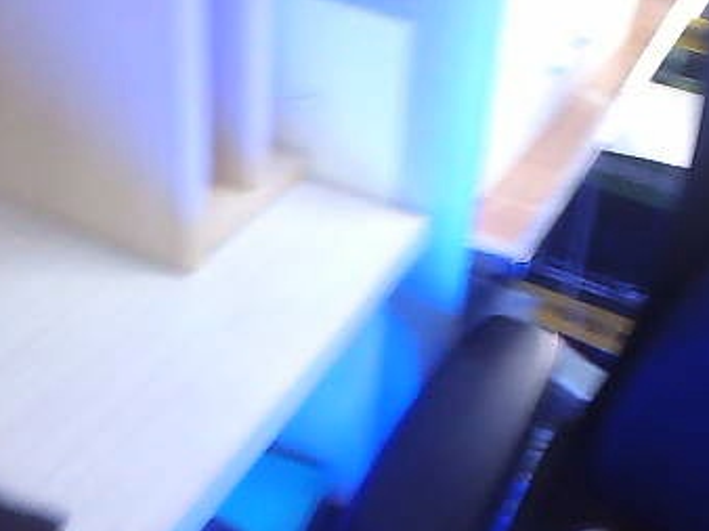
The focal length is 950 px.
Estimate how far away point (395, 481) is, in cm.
55.1
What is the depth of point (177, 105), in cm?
48.4
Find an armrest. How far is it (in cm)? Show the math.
Location: (424, 504)
Edges: (395, 433), (503, 487)
Apparent span = √((503 - 395)² + (487 - 433)²) = 121 px
Physical span ≈ 7.3 cm
Depth = focal length × physical span / apparent span = 950 × 7.3 / 121 = 57.3 cm
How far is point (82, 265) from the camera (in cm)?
52.9
